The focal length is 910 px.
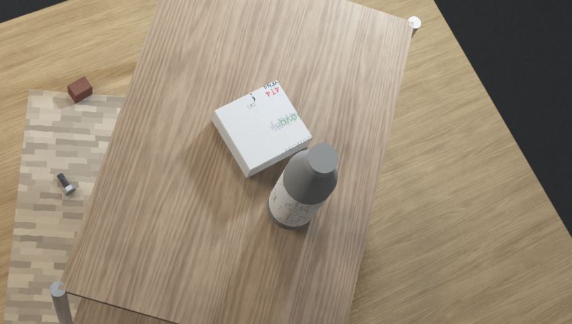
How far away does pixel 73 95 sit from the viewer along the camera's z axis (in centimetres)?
131.5

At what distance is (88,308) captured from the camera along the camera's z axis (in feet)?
4.042

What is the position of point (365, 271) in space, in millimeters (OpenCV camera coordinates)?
(117, 160, 1333)

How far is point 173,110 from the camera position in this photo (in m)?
1.017

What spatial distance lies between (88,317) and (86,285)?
0.310 meters

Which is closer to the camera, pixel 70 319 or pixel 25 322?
pixel 70 319

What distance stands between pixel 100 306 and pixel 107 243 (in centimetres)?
30.9

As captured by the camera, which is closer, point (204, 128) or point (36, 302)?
point (204, 128)

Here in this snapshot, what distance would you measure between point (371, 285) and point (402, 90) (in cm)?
32.2

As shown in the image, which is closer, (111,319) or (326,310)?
(326,310)

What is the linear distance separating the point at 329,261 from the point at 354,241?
38mm

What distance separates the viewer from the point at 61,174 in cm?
128.3

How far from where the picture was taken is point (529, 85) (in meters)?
2.488

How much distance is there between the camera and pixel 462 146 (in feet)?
4.693

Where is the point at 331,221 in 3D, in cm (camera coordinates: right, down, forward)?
(5.1, 6.6, 100.9)

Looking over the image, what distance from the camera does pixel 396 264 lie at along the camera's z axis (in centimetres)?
134.5

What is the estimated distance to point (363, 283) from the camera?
132.7 centimetres
